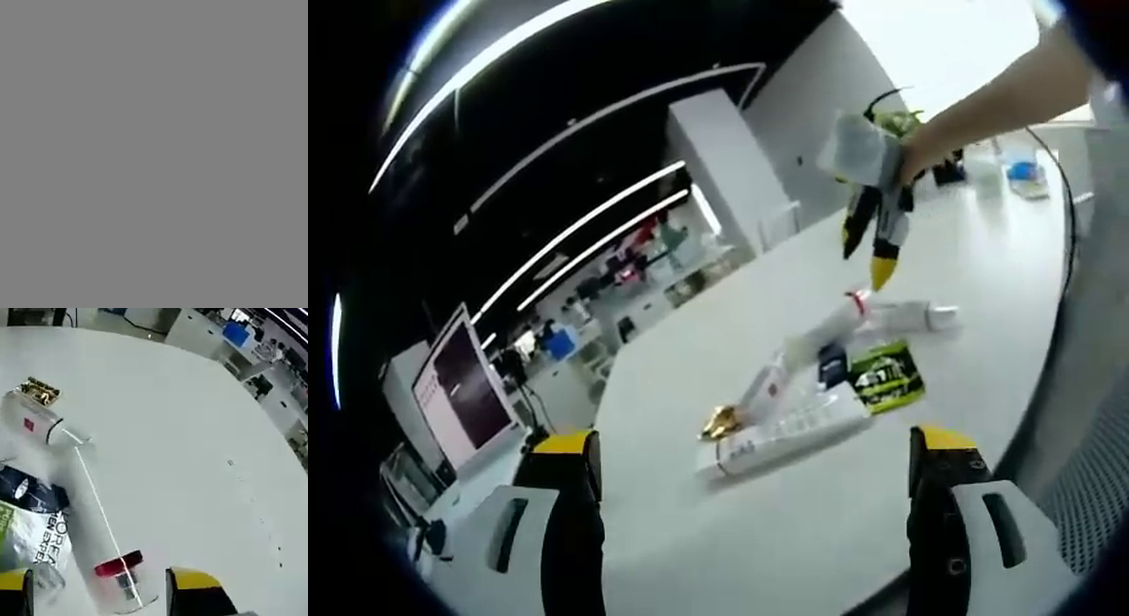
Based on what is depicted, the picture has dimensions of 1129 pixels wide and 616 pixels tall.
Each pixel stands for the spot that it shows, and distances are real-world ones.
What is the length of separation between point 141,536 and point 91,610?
3.77 inches

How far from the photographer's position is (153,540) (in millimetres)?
231

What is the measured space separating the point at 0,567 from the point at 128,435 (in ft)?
0.77

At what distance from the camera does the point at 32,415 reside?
0.21m

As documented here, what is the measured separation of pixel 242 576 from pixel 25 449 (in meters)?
0.34

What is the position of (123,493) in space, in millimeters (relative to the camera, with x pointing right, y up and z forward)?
(-35, -36, 247)

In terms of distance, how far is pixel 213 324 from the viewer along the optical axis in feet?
8.69

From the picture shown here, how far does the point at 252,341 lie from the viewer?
94.76 inches

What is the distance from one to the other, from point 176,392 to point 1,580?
1.545 ft

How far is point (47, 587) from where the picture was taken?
14.7 cm

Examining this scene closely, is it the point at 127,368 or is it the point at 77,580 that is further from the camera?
the point at 127,368

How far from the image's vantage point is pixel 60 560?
16.7cm

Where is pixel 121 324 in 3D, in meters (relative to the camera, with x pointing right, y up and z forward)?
(-0.374, 2.152, 2.889)

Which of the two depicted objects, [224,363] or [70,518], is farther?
[224,363]

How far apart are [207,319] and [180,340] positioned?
3.052 feet

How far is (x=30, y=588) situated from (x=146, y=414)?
323 mm

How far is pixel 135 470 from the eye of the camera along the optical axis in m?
0.28

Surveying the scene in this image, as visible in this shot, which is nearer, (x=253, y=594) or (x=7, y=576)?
(x=7, y=576)

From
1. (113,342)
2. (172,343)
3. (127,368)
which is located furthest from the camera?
(172,343)

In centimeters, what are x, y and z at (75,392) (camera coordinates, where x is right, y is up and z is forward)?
(-11.8, 11.1, 31.1)

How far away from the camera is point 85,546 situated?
0.617 ft

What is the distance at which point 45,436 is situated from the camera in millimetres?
223

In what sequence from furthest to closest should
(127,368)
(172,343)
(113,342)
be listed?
(172,343) → (113,342) → (127,368)
